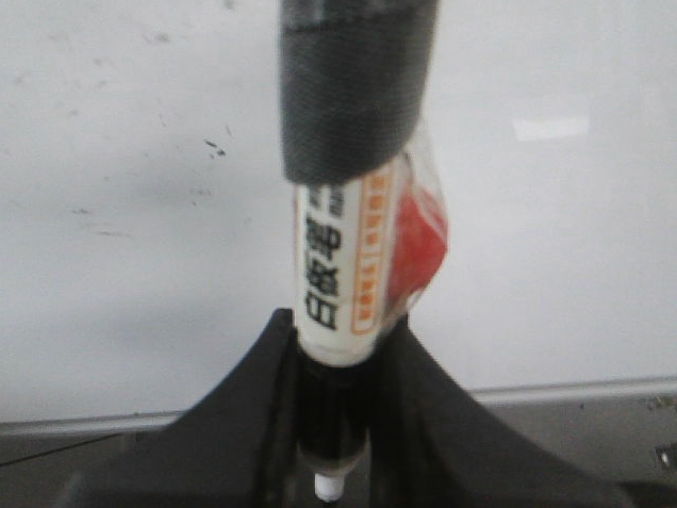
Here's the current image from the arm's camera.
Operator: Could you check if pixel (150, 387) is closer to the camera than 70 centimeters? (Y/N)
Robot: Y
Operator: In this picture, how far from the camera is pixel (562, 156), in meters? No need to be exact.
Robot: Depth: 0.18 meters.
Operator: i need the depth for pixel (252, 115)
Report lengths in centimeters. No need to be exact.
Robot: The camera is 17 centimeters from pixel (252, 115).
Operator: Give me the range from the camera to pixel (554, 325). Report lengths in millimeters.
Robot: Approximately 248 millimeters.
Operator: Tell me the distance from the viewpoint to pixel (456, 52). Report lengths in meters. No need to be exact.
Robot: The camera is 0.15 meters from pixel (456, 52).
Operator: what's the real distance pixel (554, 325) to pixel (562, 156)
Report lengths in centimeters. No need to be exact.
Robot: ~10 centimeters
